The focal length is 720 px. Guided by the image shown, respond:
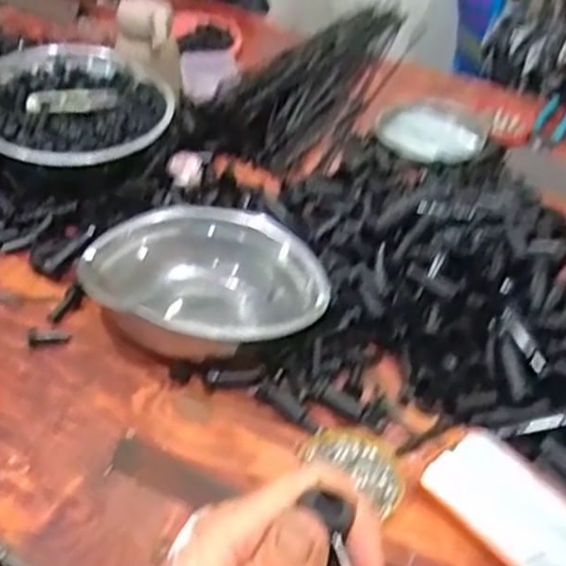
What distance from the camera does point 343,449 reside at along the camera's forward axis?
0.585 m

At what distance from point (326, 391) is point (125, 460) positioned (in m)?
0.180

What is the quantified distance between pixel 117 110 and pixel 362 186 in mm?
296

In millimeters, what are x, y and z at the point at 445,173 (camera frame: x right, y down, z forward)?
(193, -129, 903)

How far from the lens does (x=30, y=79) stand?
0.851m

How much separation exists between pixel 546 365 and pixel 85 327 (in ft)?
1.347

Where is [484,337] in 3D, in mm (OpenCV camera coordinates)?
(180, 51, 669)

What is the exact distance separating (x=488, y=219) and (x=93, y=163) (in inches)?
16.56

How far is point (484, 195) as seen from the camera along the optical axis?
2.855ft

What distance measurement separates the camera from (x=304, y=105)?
3.254ft

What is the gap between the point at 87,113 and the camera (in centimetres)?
83.6

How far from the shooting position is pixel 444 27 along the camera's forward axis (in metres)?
1.940

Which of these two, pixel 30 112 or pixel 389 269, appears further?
pixel 30 112

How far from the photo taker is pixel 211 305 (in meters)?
0.711

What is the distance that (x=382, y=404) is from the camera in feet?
2.065

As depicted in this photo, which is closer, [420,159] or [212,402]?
[212,402]

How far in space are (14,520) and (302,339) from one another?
28.9 cm

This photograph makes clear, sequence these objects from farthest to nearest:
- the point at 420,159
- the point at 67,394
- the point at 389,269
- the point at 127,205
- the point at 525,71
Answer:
the point at 525,71, the point at 420,159, the point at 127,205, the point at 389,269, the point at 67,394

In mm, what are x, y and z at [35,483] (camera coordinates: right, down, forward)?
(-191, 155, 532)

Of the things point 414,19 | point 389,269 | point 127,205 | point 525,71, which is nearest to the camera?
point 389,269

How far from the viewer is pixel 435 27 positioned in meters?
1.945

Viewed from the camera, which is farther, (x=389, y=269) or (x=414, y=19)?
(x=414, y=19)

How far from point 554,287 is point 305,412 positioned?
283mm
